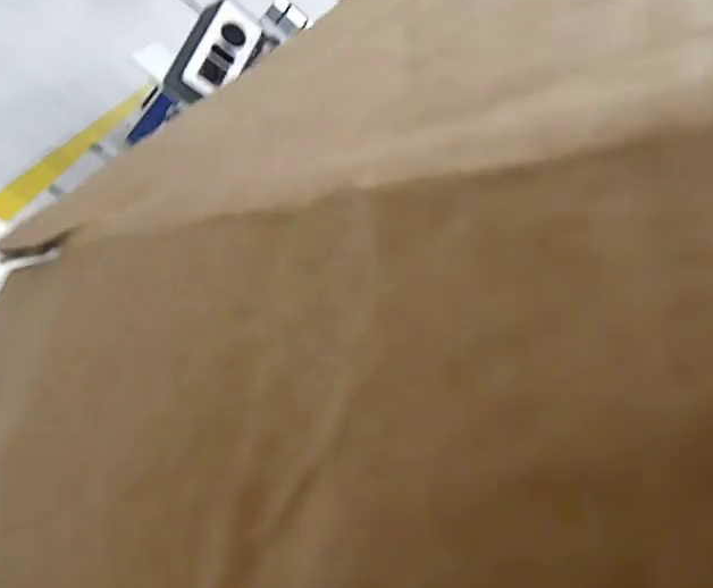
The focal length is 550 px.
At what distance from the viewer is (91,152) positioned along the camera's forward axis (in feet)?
9.243

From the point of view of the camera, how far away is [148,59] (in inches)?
85.01

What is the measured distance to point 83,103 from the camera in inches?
127.21

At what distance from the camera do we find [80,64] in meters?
3.713

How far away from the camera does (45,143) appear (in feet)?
8.404

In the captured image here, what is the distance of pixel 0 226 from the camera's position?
0.630m
